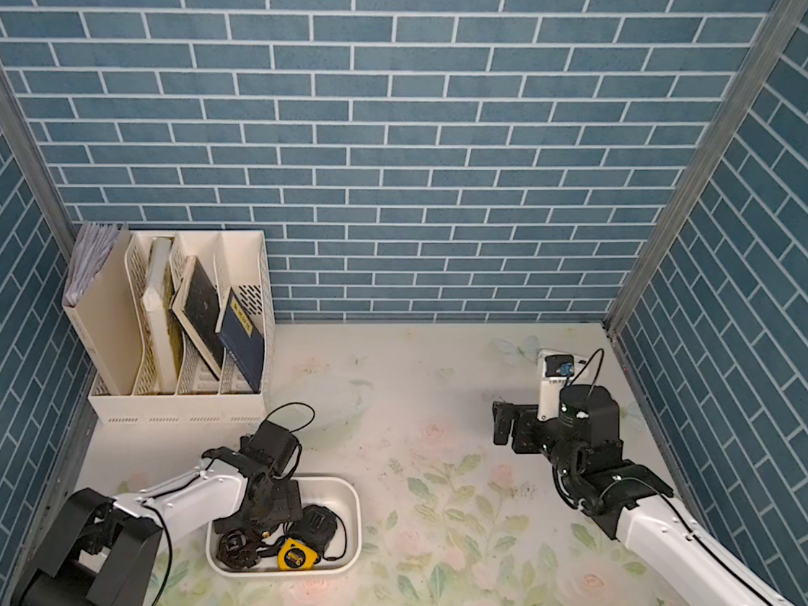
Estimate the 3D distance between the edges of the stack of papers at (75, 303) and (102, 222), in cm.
20.2
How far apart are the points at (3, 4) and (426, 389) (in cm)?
95.5
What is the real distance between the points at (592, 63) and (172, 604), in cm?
108.6
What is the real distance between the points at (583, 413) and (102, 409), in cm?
84.0
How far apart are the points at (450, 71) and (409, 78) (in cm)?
6.5
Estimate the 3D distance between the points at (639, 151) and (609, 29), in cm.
23.4
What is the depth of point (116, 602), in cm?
44.6
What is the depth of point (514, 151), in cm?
95.2
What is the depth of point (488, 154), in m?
0.95
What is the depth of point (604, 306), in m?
1.25
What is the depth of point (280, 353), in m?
1.18
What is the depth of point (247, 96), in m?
0.88
